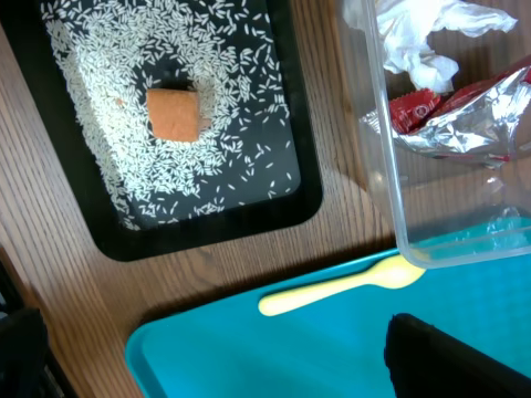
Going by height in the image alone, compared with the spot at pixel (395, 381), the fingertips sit higher.
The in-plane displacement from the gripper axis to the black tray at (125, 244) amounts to 3.1in to the left and 4.0in down.
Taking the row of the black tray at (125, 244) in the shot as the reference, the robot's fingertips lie below it.
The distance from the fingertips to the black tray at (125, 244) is 9.2in.
